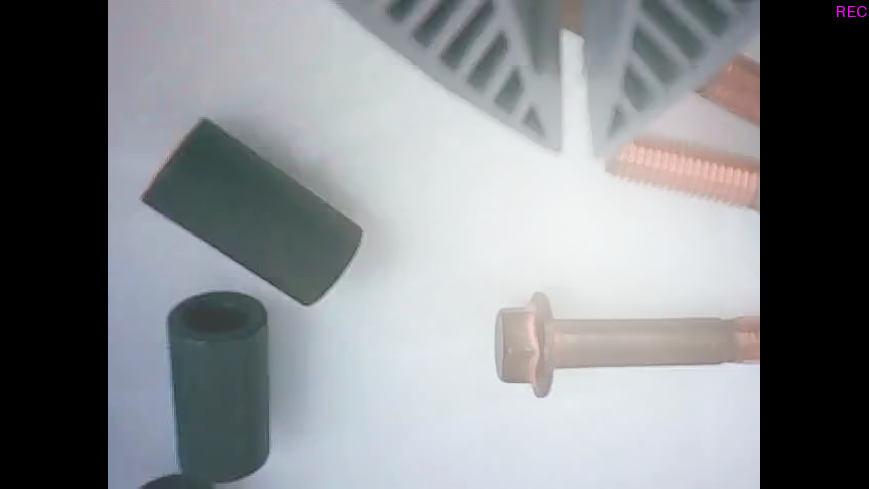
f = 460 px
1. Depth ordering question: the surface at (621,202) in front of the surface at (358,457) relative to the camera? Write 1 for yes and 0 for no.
0
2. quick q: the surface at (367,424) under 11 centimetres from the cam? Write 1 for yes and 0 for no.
0
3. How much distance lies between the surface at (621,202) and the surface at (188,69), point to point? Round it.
20 centimetres.
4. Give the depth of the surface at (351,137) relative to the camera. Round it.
21 centimetres.
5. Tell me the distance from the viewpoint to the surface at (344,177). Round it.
21 centimetres.
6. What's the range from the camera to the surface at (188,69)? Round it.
21 centimetres.
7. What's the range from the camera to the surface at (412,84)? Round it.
23 centimetres.
